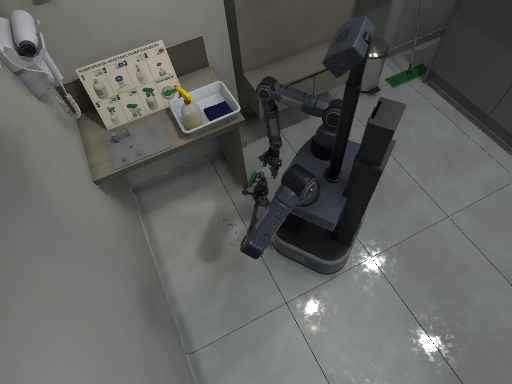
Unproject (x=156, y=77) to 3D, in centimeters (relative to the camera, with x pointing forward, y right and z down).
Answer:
(163.2, -49.3, -56.7)

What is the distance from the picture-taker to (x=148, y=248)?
2055mm

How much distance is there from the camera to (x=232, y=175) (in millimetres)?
2434

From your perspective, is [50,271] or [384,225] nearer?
[50,271]

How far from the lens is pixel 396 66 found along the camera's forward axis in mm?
2924

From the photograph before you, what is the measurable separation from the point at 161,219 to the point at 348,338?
1.40m

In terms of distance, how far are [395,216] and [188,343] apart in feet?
4.94

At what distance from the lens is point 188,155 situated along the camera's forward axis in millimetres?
2359

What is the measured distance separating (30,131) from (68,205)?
0.858 feet

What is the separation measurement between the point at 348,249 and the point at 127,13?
159.0 cm

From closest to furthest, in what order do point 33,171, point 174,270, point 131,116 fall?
point 33,171
point 131,116
point 174,270

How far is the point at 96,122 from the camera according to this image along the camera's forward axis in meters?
1.69

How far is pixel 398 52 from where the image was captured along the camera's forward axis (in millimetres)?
2999

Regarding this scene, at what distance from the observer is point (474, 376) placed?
1.68 metres

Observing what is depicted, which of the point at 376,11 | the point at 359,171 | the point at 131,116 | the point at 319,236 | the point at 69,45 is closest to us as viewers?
the point at 359,171

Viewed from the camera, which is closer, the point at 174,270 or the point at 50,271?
the point at 50,271

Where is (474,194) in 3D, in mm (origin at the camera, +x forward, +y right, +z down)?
(2215, 1469, 17)

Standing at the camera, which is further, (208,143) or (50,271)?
(208,143)

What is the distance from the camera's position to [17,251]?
0.70 metres

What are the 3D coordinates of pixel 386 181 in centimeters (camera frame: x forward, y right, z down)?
(231.5, 91.7, -7.4)

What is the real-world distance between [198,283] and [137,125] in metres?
1.00

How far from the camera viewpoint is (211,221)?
2.25 metres

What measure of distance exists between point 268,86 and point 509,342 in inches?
72.07
